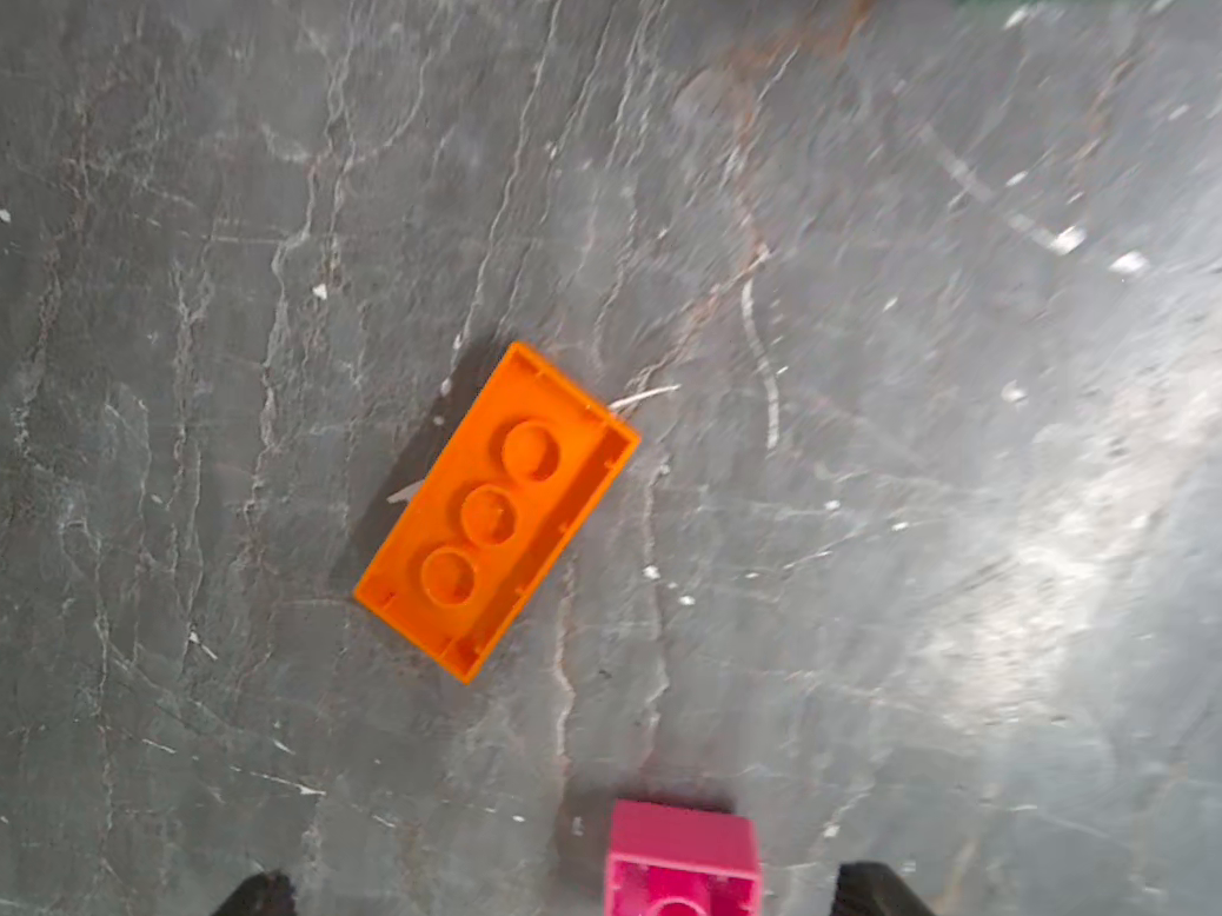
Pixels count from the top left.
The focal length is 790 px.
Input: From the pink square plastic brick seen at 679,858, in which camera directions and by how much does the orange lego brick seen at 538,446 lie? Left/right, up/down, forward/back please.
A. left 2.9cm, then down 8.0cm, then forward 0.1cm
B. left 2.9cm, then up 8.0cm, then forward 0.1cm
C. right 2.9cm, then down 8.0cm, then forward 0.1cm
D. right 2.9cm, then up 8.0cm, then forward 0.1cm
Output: B
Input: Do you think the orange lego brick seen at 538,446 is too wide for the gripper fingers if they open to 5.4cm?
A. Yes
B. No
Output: B
